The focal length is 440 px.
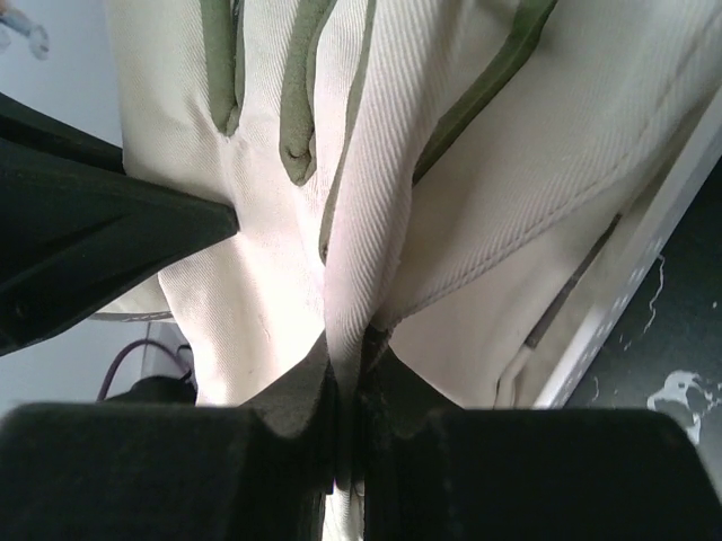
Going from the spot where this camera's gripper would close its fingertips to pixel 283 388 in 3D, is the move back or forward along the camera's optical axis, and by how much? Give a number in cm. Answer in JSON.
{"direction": "back", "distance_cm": 6.0}

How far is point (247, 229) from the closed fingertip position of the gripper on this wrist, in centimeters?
5.7

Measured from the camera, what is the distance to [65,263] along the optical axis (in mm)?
139

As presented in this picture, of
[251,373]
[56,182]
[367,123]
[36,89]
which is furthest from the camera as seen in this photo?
[36,89]

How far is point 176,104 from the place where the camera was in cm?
13.5

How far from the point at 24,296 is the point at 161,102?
0.248 ft

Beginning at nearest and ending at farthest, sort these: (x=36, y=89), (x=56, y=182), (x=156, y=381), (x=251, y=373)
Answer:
1. (x=56, y=182)
2. (x=251, y=373)
3. (x=156, y=381)
4. (x=36, y=89)

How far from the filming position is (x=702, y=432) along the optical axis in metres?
0.21

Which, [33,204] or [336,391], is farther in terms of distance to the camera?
[33,204]

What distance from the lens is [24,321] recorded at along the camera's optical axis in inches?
5.47

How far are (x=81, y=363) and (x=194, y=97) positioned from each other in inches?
25.41

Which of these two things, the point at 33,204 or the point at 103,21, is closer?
the point at 33,204

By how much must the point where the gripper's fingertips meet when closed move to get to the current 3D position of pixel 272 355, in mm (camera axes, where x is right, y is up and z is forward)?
(-36, -15, 43)

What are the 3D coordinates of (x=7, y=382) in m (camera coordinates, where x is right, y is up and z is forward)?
(-0.470, -0.142, 0.580)

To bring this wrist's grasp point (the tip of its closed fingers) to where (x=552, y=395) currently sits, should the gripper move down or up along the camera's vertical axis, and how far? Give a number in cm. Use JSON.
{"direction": "down", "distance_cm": 2.9}

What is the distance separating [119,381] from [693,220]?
73.9cm

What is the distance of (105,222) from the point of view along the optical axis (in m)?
0.14

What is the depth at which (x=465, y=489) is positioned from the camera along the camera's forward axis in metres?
0.03

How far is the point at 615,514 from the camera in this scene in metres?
0.03

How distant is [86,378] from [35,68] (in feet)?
1.39

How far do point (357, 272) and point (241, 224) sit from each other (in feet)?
0.29

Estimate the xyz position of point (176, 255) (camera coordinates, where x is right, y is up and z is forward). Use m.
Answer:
(-0.067, 0.007, 0.159)

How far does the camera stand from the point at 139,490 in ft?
0.10

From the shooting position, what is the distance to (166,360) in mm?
632

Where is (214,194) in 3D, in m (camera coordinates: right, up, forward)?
(-0.052, 0.029, 0.157)

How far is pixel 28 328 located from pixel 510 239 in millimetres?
147

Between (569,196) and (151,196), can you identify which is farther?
(151,196)
